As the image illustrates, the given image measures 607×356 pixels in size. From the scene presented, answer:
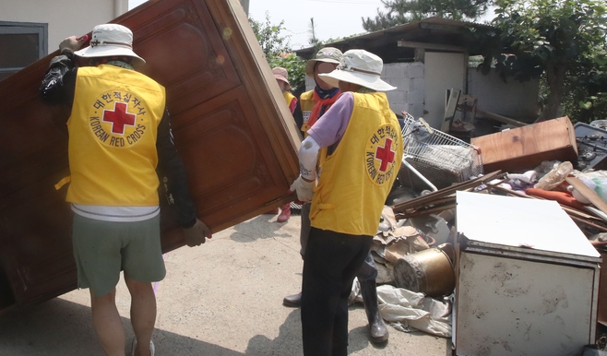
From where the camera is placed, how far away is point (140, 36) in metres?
2.95

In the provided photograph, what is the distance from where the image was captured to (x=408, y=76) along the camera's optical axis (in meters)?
10.5

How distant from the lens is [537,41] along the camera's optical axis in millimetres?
10146

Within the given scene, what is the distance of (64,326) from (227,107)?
189cm

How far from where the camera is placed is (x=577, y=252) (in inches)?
134

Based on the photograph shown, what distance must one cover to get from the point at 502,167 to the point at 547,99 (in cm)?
497

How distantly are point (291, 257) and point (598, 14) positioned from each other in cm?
811

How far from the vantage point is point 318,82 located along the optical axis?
14.5 ft

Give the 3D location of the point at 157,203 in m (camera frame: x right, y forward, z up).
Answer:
(-0.74, 2.72, -0.13)

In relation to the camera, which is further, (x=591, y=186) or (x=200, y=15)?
(x=591, y=186)

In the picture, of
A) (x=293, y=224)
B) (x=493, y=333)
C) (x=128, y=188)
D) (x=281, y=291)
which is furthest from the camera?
(x=293, y=224)

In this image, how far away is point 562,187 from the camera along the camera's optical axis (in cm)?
586

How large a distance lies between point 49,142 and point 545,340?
126 inches

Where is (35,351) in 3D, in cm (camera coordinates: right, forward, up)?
(-162, 323, -105)

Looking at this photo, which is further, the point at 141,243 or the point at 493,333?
the point at 493,333

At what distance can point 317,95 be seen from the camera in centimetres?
430

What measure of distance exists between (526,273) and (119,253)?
240 cm

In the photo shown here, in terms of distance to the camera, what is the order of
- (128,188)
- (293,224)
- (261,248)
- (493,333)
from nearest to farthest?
(128,188)
(493,333)
(261,248)
(293,224)

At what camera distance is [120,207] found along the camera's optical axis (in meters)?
2.54

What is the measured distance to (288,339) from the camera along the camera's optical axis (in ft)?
12.2

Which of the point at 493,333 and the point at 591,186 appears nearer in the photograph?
the point at 493,333

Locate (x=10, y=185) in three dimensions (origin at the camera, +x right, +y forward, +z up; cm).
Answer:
(-176, 317, -5)

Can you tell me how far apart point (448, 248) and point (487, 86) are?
305 inches
